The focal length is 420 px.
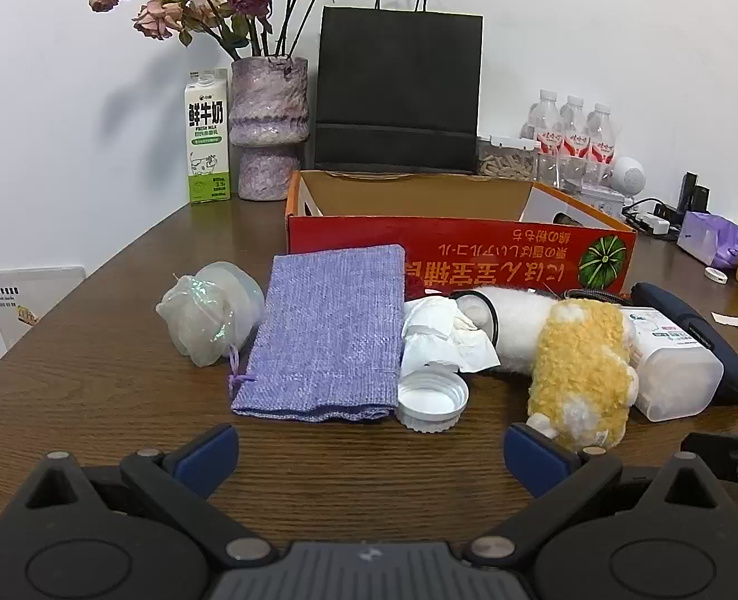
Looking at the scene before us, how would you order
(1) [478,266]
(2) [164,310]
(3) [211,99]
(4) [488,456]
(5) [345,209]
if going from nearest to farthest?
(4) [488,456] < (2) [164,310] < (1) [478,266] < (5) [345,209] < (3) [211,99]

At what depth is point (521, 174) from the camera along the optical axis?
65.3 centimetres

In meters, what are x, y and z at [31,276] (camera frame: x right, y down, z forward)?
(-0.873, -0.076, 0.819)

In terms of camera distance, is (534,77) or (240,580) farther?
(534,77)

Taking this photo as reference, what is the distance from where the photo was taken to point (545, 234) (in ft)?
1.098

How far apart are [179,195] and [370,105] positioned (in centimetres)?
42.8

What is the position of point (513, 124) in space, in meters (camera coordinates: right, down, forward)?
(0.274, -0.338, 0.718)

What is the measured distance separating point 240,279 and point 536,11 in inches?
29.97

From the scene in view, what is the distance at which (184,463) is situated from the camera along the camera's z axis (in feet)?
0.317

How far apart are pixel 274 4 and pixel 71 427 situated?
735 millimetres

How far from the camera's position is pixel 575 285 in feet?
1.197

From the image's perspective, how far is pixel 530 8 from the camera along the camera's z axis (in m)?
0.610

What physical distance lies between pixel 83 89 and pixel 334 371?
877 millimetres

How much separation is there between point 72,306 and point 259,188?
39.5cm

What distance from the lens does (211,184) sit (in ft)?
2.185

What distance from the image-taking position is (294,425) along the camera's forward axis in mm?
213

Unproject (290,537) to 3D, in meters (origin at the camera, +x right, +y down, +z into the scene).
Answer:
(-0.033, 0.097, 0.150)

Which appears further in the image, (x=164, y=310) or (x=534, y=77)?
(x=534, y=77)

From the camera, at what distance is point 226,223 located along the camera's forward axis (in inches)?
21.90

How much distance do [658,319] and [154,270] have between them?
0.463 m

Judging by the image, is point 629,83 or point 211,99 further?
point 629,83

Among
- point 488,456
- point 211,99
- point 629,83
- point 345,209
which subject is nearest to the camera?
point 488,456

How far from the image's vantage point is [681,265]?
1.663 ft
